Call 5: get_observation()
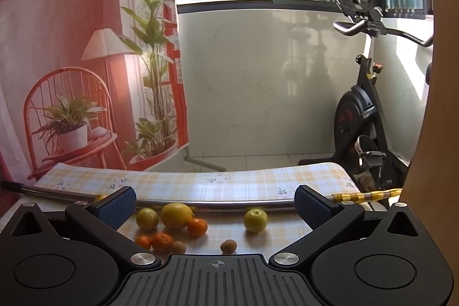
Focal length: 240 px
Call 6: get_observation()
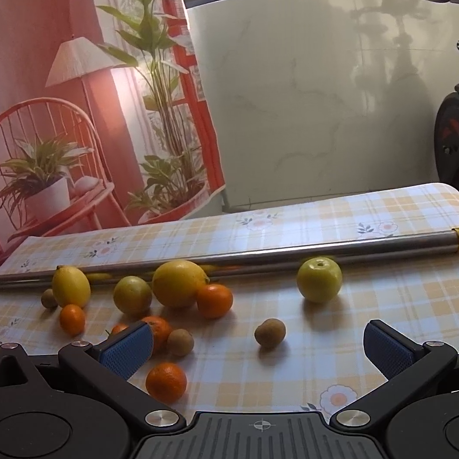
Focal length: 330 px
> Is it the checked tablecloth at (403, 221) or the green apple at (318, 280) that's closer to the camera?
The green apple.
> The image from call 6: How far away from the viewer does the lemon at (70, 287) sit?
14.3 inches.
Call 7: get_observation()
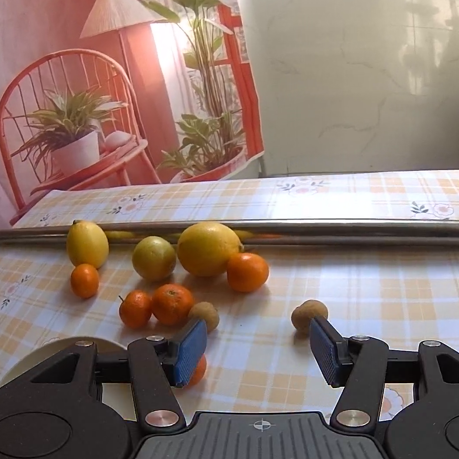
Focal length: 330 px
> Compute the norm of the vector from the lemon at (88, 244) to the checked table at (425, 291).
14.1 inches.
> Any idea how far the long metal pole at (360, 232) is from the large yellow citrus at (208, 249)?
5.8 inches.
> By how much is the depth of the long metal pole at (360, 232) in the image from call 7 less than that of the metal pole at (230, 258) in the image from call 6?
2.8 inches.
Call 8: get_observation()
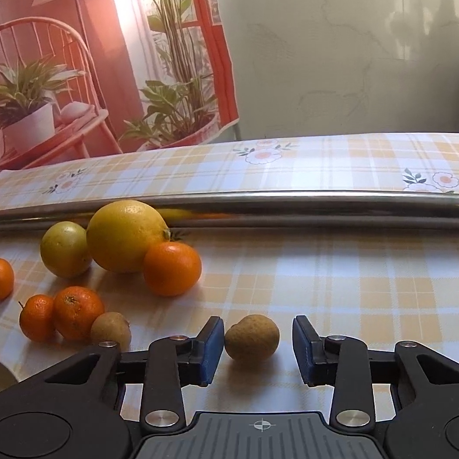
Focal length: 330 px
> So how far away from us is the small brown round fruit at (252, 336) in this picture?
6.3 inches.
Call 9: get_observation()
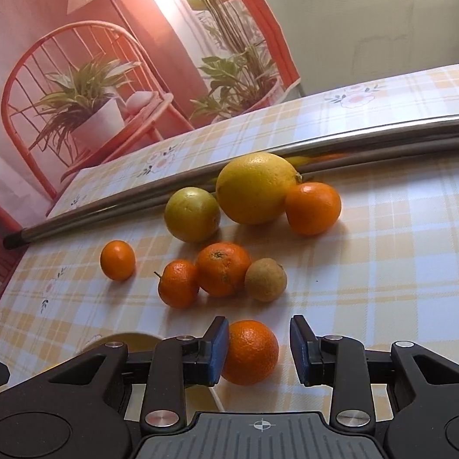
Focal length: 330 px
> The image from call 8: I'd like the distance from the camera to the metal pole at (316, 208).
8.8 inches.
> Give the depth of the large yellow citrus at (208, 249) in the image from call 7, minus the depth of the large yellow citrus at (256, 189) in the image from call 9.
3.0 inches.
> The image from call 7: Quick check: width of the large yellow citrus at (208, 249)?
2.1 inches.
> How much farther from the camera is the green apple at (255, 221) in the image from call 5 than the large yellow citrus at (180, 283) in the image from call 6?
3.3 inches.
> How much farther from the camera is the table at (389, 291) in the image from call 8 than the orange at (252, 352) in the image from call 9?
1.1 inches.
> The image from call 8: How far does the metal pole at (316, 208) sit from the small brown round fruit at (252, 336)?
4.2 inches.
